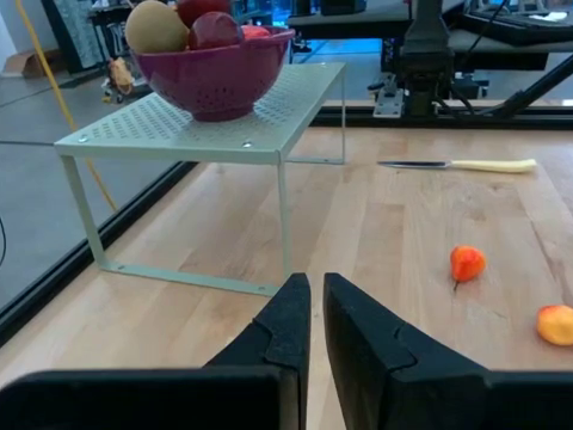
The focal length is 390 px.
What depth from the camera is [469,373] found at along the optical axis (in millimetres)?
40

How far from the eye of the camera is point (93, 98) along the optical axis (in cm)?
457.3

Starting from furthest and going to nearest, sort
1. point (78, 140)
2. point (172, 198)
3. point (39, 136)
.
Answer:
1. point (39, 136)
2. point (172, 198)
3. point (78, 140)

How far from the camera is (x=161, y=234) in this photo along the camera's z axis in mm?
487

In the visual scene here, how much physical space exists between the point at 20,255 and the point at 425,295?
7.370 ft

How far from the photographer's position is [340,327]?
0.084 meters

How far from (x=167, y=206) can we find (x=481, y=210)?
415 millimetres

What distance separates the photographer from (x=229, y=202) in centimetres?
54.2

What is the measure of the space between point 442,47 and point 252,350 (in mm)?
713

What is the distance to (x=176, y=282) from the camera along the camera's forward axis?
16.05 inches

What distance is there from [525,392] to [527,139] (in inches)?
28.52

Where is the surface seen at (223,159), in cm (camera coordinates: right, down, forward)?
(-5.1, -4.5, 31.3)

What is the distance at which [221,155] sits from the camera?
12.26 inches

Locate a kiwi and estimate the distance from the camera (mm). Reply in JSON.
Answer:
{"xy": [156, 25], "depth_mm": 315}

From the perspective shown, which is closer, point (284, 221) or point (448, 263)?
point (284, 221)

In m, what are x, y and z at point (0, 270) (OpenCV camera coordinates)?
(-1.446, 0.281, 1.894)

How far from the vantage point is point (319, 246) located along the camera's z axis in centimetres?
44.2

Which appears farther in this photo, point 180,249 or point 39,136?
point 39,136
